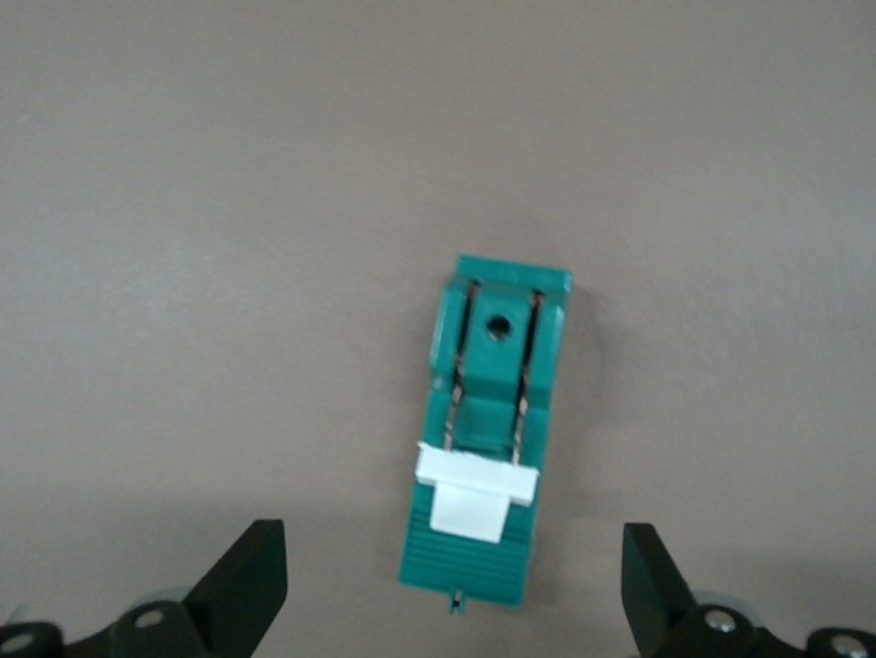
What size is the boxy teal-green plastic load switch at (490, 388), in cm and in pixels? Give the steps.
Real size ≈ 12.3 cm
Edge pixels: (457, 609), (509, 262)
Size in pixels = sqrt((509 - 457)^2 + (609 - 262)^2) = 351 px
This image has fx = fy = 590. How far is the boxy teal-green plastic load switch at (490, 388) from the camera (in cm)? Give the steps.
Depth = focal length * real size / size in pixels = 590 * 12.3 / 351 = 20.7 cm
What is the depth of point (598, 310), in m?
0.24
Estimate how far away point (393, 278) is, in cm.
24.8
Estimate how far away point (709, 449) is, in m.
0.23
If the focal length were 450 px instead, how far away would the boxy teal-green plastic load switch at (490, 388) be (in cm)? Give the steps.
Depth = focal length * real size / size in pixels = 450 * 12.3 / 351 = 15.8 cm
